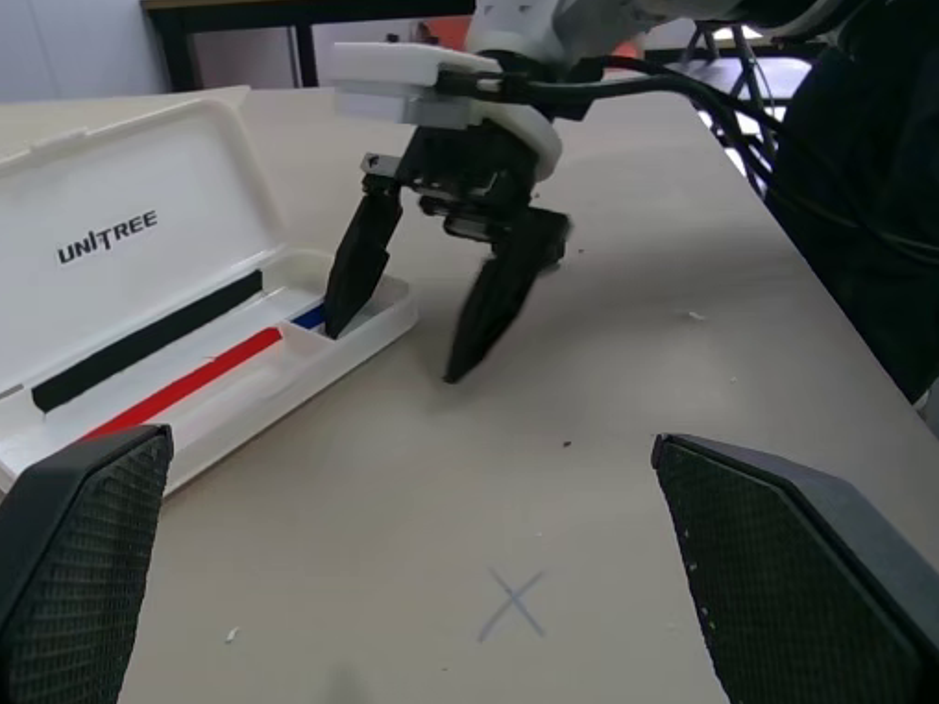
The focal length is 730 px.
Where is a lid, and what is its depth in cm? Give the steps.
Pixel: (8, 267)
Endpoints: (29, 149), (100, 346)
Span in pixels = √((100 - 29)² + (346 - 149)²) = 209 px
Physical span ≈ 8.5 cm
Depth = focal length × physical span / span in pixels = 730 × 8.5 / 209 = 29.7 cm
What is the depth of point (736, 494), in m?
0.082
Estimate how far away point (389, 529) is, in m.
0.234
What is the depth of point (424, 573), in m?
0.218
